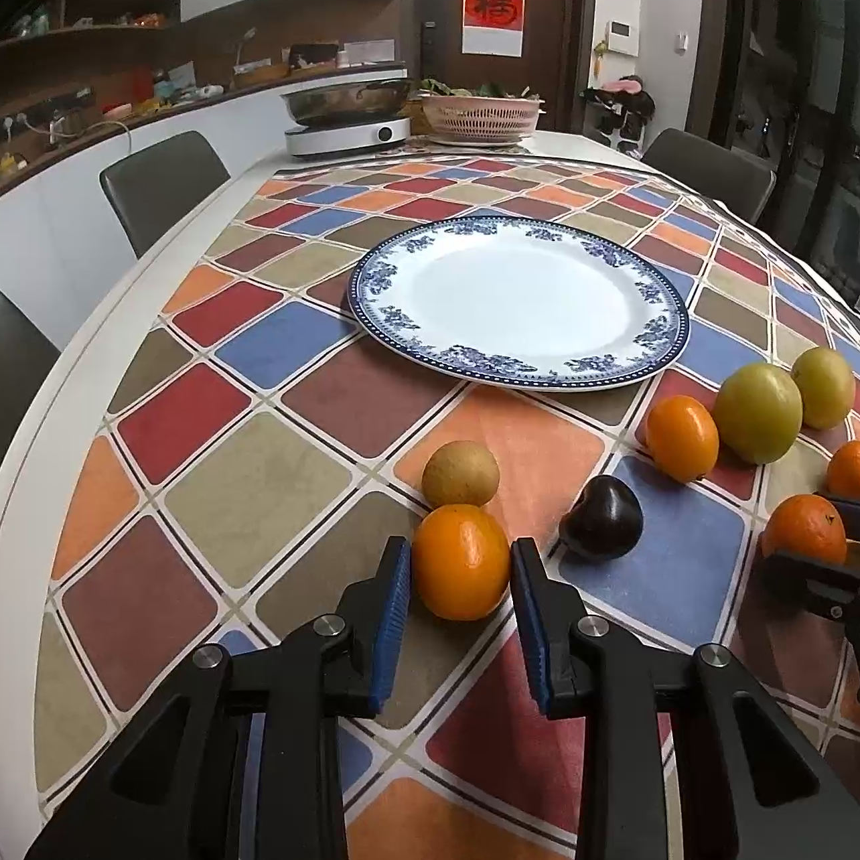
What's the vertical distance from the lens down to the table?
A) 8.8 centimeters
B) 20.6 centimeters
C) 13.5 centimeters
C) 13.5 centimeters
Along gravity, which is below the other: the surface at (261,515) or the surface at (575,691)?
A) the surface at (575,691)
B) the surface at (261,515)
B) the surface at (261,515)
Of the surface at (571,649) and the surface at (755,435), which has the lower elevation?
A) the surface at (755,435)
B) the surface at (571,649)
A) the surface at (755,435)
